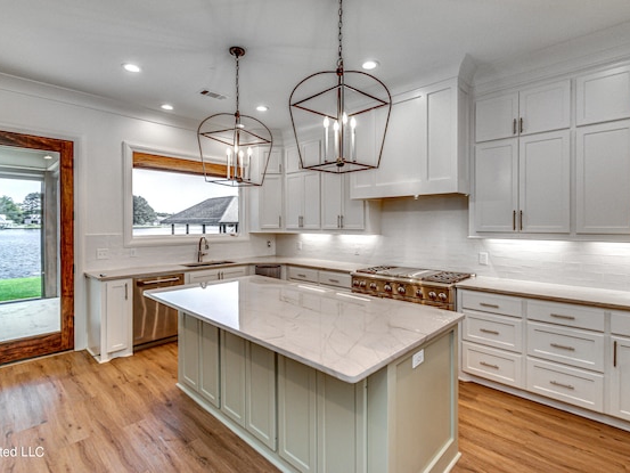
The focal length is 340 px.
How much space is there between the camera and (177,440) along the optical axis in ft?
7.42

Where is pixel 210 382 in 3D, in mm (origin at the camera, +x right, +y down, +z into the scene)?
(-776, 1078, 2534)

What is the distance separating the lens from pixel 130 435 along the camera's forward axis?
2311 millimetres

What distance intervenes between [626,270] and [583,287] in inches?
12.2

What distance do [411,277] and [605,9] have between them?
2405mm

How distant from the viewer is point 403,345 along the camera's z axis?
4.91 ft

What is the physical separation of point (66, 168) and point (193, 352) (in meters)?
2.62

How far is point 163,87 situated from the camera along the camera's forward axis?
3.61 meters

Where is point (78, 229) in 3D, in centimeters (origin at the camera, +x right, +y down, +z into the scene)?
(-262, -7, 378)

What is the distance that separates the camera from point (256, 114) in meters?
4.52

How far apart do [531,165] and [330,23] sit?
2030 mm

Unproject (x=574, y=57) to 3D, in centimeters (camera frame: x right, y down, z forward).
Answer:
(207, -142, 276)

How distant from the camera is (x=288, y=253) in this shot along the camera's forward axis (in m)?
5.63

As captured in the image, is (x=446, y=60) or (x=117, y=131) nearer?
(x=446, y=60)

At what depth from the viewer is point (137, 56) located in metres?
2.97

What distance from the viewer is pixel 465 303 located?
305 cm

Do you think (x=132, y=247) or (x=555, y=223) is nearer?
(x=555, y=223)

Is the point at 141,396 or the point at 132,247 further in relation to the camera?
the point at 132,247

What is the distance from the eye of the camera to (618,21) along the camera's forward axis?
2.46 m

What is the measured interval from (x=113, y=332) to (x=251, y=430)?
2.23 metres

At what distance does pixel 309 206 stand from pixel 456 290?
2.38m

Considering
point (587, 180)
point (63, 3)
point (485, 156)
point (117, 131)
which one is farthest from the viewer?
point (117, 131)

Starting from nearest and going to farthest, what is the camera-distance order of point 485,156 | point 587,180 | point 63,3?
1. point 63,3
2. point 587,180
3. point 485,156
